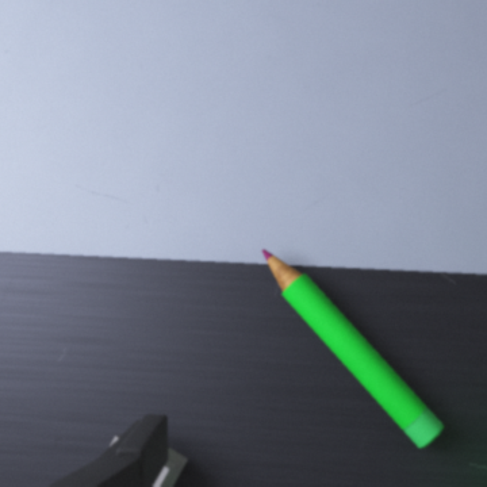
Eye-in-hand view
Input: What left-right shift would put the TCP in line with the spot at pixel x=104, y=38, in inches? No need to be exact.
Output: left 6 inches
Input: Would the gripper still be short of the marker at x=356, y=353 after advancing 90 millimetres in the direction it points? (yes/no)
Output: yes
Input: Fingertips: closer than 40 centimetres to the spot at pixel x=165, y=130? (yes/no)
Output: yes
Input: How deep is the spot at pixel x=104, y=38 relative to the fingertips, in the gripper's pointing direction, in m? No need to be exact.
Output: 0.23 metres
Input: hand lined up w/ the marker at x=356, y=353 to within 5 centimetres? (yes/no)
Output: yes
